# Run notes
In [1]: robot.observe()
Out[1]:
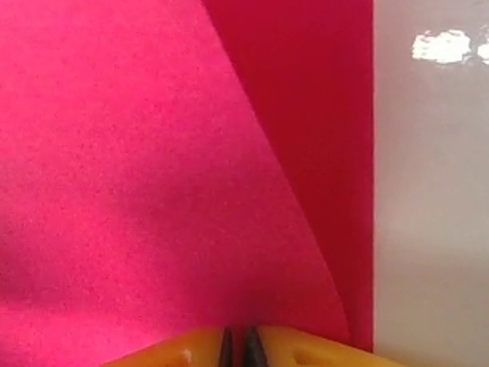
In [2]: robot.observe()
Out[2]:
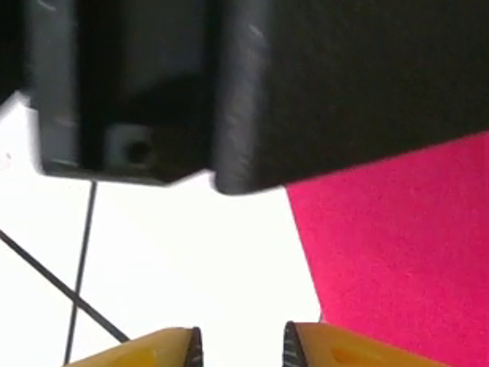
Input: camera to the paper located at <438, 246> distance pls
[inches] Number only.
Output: 5.3
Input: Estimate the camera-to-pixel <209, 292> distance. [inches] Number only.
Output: 7.2
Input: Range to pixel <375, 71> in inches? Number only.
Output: 2.3
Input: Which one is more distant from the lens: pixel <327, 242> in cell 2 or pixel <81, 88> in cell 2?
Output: pixel <327, 242> in cell 2
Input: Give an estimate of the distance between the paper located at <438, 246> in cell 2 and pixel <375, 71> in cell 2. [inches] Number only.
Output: 3.3
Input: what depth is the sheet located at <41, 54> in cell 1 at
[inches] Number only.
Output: 3.6
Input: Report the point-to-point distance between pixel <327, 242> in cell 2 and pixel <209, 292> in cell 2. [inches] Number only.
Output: 1.8
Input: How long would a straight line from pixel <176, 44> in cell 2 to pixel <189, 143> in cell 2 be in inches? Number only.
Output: 0.4
